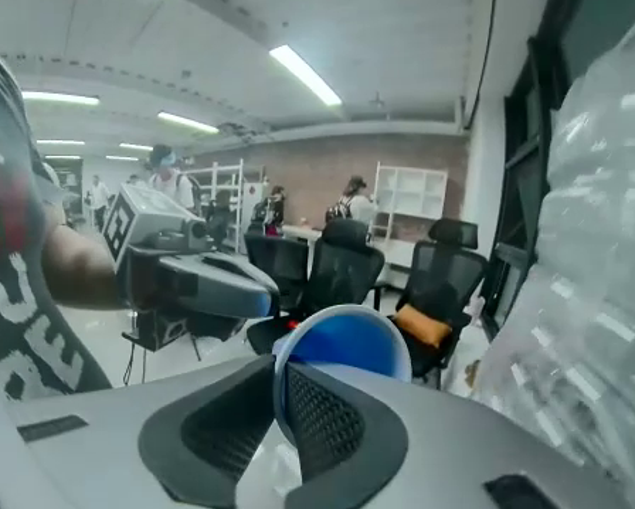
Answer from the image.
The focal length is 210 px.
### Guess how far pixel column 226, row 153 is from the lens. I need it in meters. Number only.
4.4

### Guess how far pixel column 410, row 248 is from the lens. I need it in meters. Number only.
3.2

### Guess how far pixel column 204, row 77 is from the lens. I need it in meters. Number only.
2.1

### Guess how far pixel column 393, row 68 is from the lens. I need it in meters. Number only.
1.9

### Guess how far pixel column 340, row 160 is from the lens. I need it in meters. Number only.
3.4

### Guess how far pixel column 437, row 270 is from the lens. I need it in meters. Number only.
1.4

